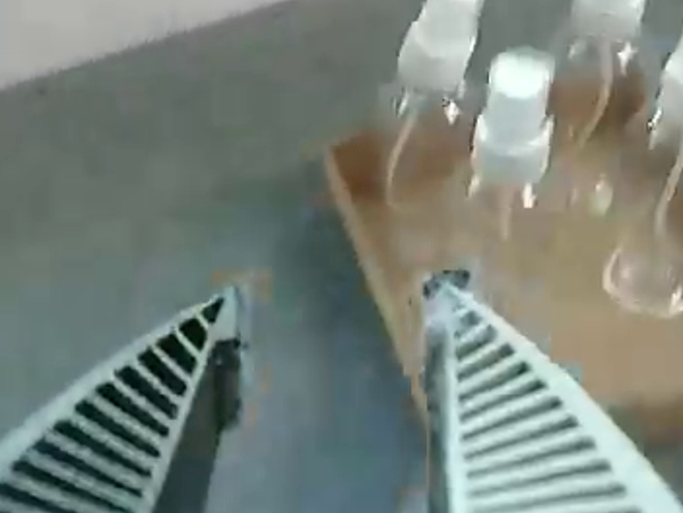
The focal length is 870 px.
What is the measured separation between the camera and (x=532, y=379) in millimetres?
108

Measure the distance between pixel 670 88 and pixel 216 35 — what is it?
281 mm

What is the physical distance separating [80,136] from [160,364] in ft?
1.20

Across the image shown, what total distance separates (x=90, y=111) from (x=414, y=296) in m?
0.21

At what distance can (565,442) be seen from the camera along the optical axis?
9.8cm

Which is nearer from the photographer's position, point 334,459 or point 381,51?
point 334,459

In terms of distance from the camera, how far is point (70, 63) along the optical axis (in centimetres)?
49.1

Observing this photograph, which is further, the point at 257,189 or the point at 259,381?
the point at 257,189

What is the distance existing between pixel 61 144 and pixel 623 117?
0.28 meters

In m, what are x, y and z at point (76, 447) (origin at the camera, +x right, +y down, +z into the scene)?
(-0.029, 0.021, 0.097)

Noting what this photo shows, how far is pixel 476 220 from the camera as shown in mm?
395

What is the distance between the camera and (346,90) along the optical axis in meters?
0.45

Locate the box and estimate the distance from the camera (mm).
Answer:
(631,350), 353 mm

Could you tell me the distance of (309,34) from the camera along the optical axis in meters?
0.48

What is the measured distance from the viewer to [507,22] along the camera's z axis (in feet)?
1.54

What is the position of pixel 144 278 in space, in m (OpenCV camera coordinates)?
(-0.089, 0.010, 0.395)

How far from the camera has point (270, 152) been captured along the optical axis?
433 mm

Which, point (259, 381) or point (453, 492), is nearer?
point (453, 492)
